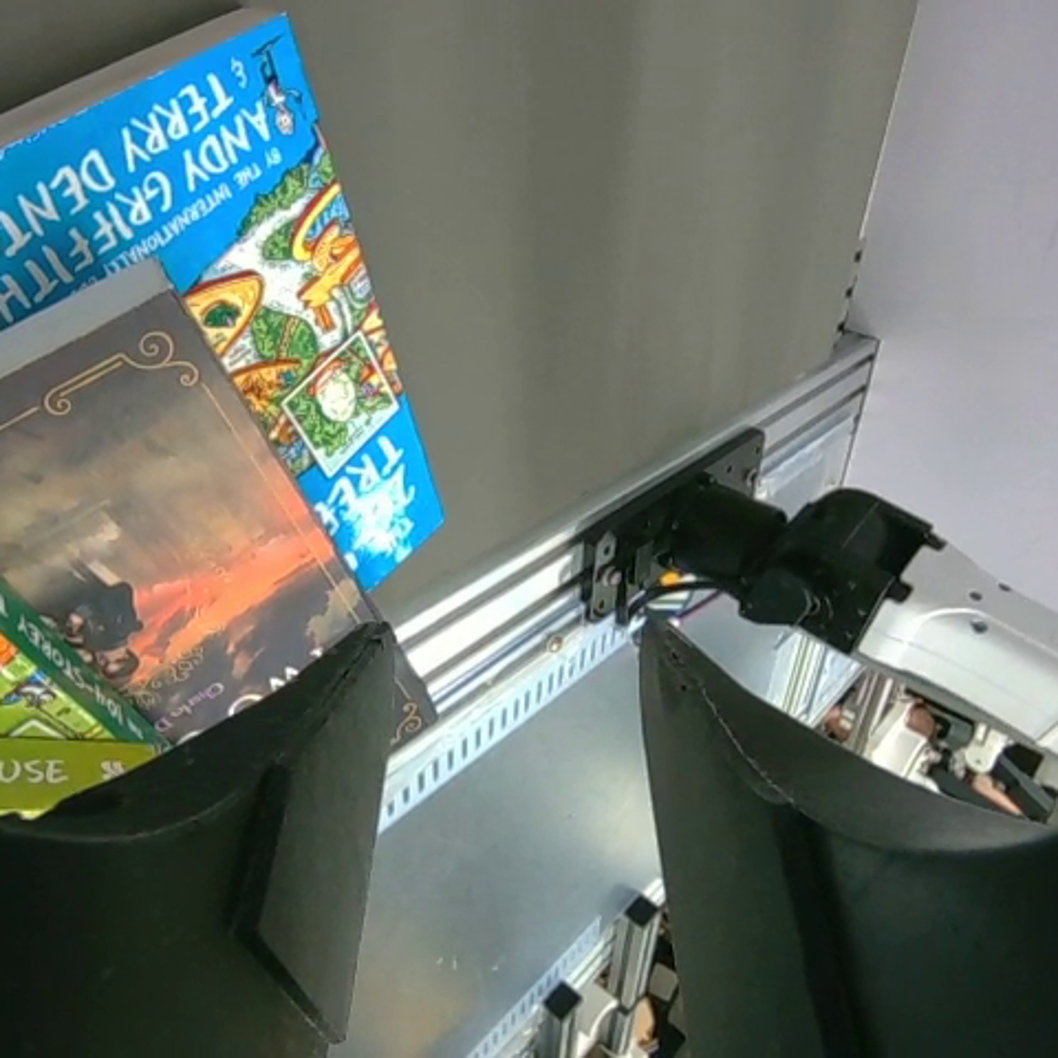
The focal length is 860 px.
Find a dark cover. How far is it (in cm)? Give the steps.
Location: (113, 474)
Edges: (29, 598), (270, 447)
Apparent size = √((270 - 29)² + (598 - 447)²) = 284 px
Actual size ≈ 7.3 cm
Depth = focal length × actual size / apparent size = 860 × 7.3 / 284 = 22.1 cm
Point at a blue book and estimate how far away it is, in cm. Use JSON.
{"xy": [181, 155], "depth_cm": 22.1}
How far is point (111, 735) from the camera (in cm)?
22.7
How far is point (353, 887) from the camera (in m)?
0.114
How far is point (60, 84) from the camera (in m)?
0.213
